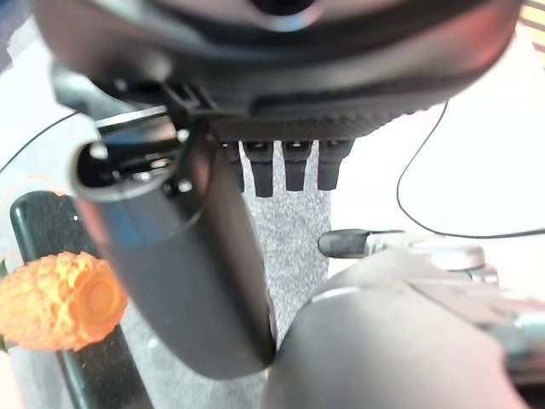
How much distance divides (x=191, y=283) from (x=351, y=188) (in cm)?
57.1

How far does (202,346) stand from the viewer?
79mm

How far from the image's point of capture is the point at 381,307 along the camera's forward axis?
75mm

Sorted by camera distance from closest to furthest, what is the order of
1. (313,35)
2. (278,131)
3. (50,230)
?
1. (313,35)
2. (278,131)
3. (50,230)

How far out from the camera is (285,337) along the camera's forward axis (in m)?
0.09

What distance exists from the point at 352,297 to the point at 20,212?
1.524 feet

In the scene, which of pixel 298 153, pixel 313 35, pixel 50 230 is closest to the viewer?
pixel 313 35

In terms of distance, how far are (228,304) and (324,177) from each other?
10.1cm

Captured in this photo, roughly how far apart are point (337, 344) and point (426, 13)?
74mm

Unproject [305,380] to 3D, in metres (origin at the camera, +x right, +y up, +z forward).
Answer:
(0.009, -0.046, 0.070)

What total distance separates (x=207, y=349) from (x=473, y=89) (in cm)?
72.5

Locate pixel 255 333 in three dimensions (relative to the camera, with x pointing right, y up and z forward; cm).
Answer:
(-0.5, -3.9, 8.3)

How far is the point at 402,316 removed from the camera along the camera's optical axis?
69 millimetres

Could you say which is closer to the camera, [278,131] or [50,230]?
[278,131]

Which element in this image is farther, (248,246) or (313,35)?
(248,246)

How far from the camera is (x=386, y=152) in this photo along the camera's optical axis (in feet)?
1.90

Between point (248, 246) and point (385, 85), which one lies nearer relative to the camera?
point (385, 85)

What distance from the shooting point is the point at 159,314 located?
6.8 centimetres

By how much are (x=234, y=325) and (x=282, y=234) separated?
545 mm

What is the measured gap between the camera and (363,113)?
5.8 centimetres

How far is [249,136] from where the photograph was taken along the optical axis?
0.07m

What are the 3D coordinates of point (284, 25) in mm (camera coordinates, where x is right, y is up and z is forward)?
(2, 30, 42)

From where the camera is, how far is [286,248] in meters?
0.61
